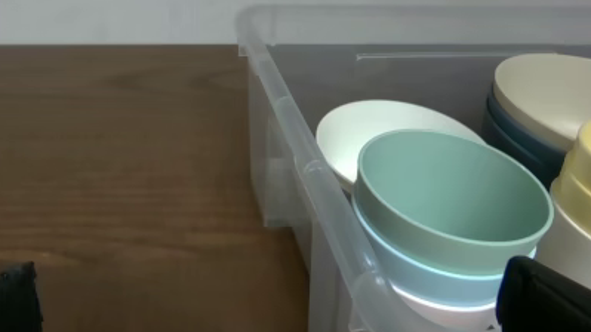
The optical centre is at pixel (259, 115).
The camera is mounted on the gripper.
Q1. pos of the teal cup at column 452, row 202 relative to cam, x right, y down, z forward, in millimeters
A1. (92, 42, 229)

